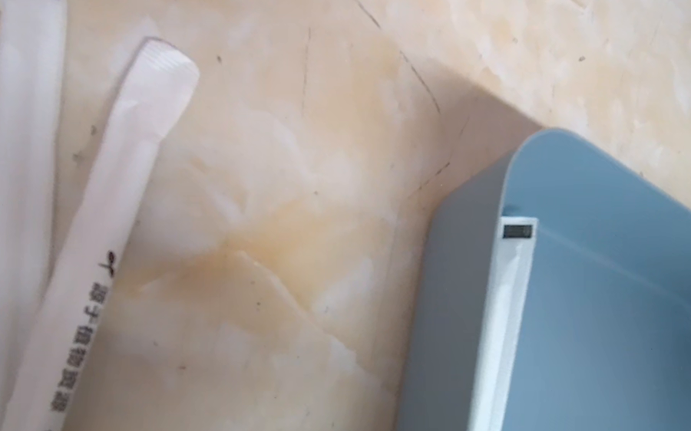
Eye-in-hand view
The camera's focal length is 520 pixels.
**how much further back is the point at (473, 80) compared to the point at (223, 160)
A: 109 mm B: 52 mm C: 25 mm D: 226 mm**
B

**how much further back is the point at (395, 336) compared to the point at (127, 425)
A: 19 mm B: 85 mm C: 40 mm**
C

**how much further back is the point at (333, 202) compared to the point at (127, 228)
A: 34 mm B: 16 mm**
A

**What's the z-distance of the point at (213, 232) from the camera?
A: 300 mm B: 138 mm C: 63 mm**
B

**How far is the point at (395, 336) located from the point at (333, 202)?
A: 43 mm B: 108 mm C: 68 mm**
A

